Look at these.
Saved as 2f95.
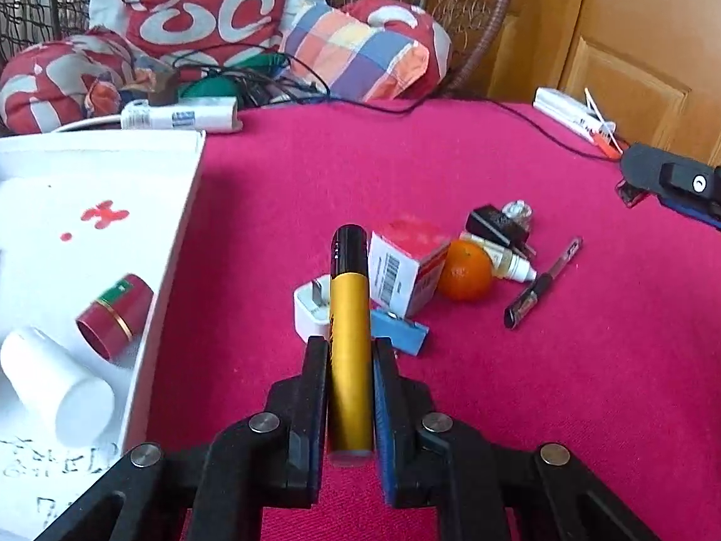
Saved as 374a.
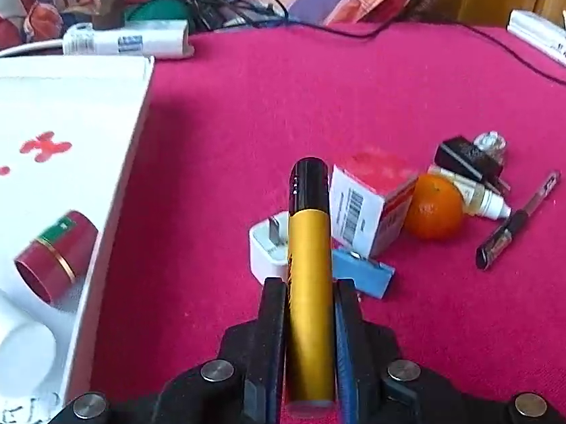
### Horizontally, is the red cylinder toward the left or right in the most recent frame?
left

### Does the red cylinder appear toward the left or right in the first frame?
left

